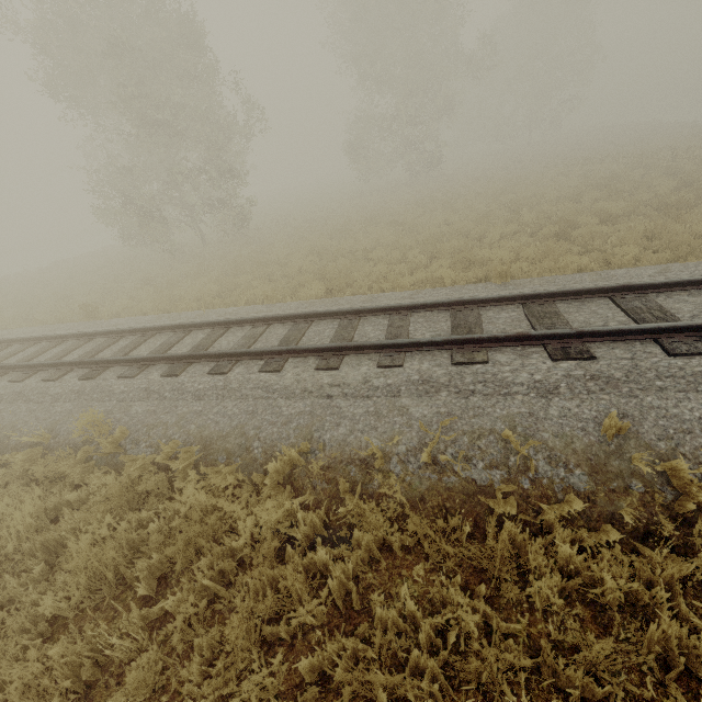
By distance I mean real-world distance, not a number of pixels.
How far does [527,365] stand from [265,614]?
4.44m

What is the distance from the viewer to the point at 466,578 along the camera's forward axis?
11.3 feet

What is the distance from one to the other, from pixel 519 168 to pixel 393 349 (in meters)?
25.7

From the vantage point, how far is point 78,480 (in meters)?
5.35

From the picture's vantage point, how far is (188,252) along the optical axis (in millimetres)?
20953

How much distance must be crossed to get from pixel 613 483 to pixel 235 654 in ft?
13.1

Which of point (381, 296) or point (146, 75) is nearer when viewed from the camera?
point (381, 296)

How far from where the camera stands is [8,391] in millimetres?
7770

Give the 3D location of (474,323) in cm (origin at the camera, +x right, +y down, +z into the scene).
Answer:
(222, -50, 631)

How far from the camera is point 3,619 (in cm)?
384

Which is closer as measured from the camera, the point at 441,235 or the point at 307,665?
the point at 307,665

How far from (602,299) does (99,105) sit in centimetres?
2242

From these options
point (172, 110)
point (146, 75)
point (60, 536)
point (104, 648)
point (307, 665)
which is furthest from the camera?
point (172, 110)

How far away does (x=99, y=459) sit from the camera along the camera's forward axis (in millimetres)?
5609

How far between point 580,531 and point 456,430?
1557 millimetres

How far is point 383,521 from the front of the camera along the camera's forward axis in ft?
13.1

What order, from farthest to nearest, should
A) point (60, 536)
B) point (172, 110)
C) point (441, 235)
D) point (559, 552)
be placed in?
point (172, 110) > point (441, 235) > point (60, 536) > point (559, 552)

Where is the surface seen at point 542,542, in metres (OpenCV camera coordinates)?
(1.82, 1.82, 3.34)

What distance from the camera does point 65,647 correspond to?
3.55 metres

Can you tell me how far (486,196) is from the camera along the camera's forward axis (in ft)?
60.9

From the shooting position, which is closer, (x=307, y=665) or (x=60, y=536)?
(x=307, y=665)

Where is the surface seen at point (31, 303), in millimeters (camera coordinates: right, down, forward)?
(-14917, -2226, 16375)
